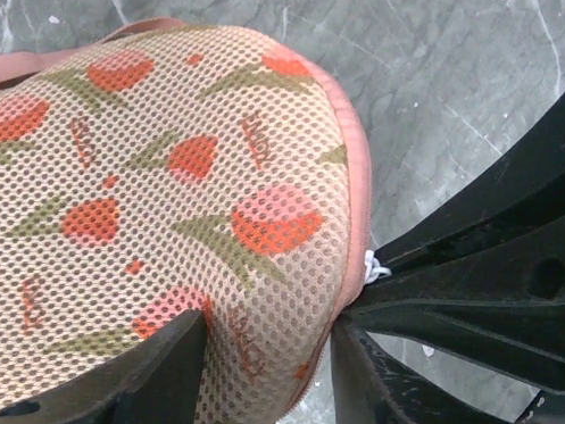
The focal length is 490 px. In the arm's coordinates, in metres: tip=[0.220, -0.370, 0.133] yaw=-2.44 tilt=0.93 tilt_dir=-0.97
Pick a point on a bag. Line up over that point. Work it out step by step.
Bag: at (133, 190)
Spot straight below the gripper: (267, 322)
Offset right in the picture ~ -0.044 m
Offset up in the picture ~ 0.042 m
Picture right, in the arm's axes = (cos(yaw), sin(yaw)) = (cos(-2.44), sin(-2.44)) = (-0.764, -0.645)
Picture up, in the arm's axes = (-sin(yaw), cos(yaw)) = (0.645, -0.764)
Move = offset right * picture right + offset up * picture up = -0.044 * (-0.764, -0.645) + 0.042 * (0.645, -0.764) = (0.061, -0.004) m
Goal = tip + move = (0.220, -0.370) + (0.061, -0.004) = (0.281, -0.374) m
Distance to move = sqrt(0.061**2 + (-0.004)**2) = 0.061 m
Lined up before moving (within 0.02 m)? 0.061 >= 0.02, so no
